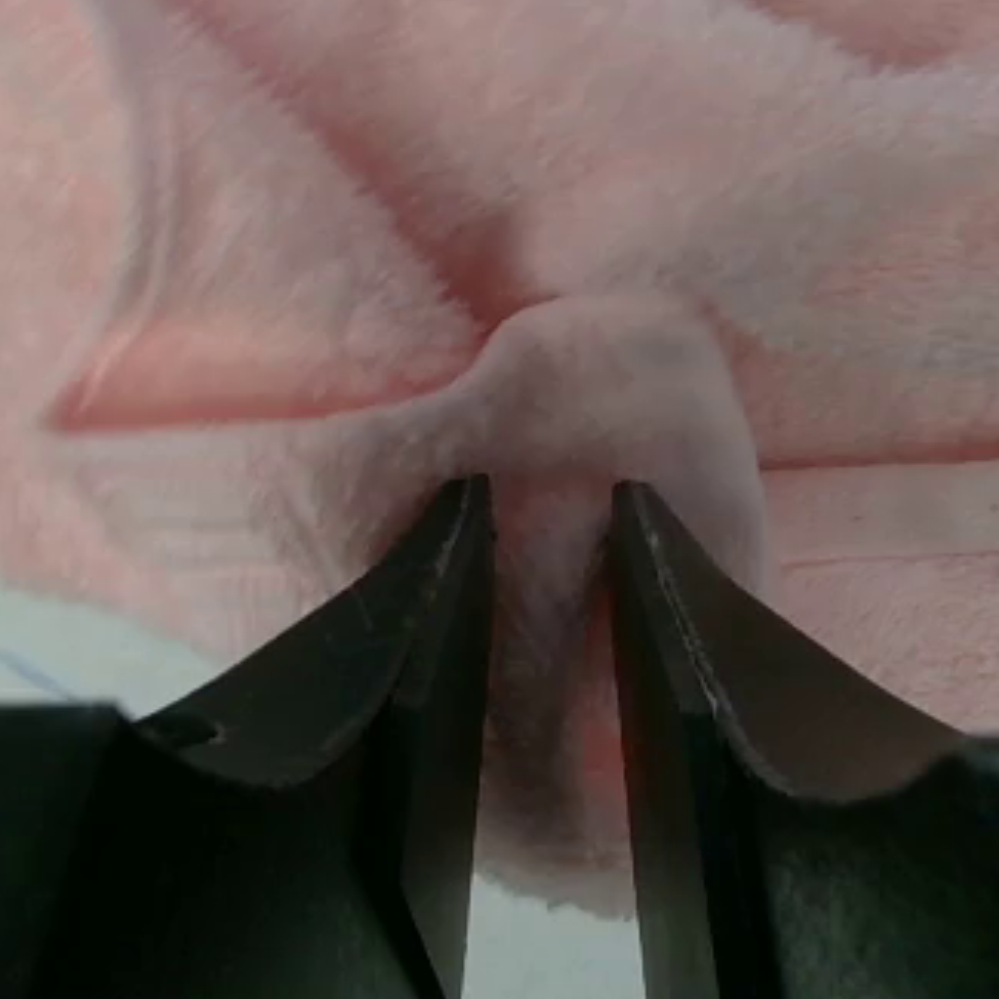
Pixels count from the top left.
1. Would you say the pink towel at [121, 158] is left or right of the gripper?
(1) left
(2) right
1
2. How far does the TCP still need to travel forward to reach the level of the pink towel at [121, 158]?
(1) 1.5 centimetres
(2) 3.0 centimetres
2
